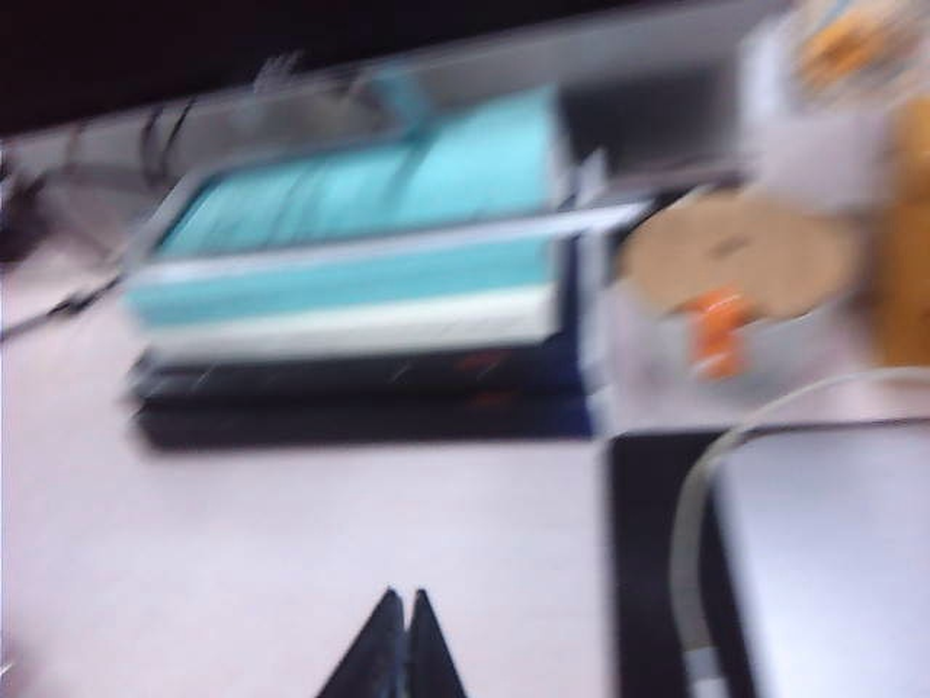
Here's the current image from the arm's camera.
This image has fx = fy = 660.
How far must the jaws travel forward to reach the level of the books seen at (349, 269)? Report lengths in mm.
about 268 mm

How far left or right of the fingertips is the books seen at (349, 269)? Report lengths in mm.
left by 65 mm

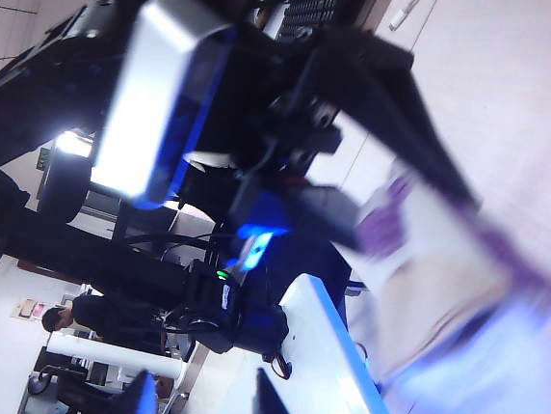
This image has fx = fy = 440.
How far must the jaws travel forward to reach the level of the packet seen at (421, 257)? Report lengths in mm.
about 47 mm

How far left or right of the fingertips is the packet seen at (421, 257)? Report lengths in mm.
right by 62 mm

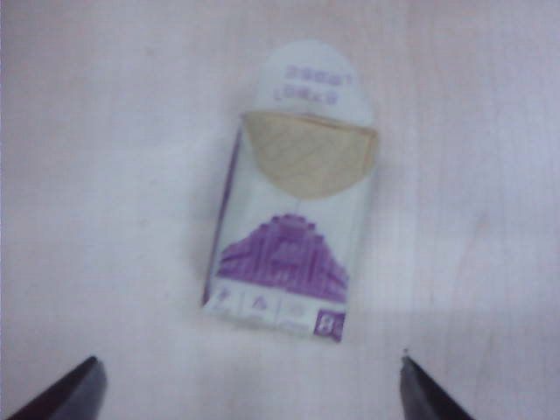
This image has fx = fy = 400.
How far must the jaws travel forward to reach the level of the packet seen at (289, 245)? Report lengths in mm.
about 51 mm

How far left or right of the fingertips is the cream tissue seen at (311, 162)? Report lengths in mm.
right by 17 mm

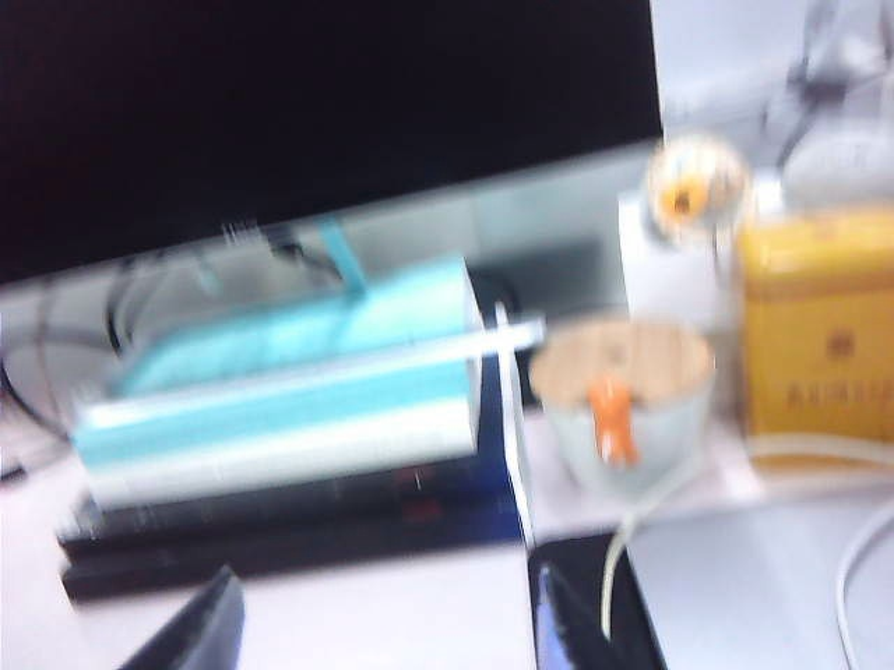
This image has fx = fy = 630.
How far must the jaws travel forward to reach the level of the cup? Report lengths in mm.
about 200 mm

How far left or right of the fingertips is the cup? Report lengths in mm.
right by 90 mm

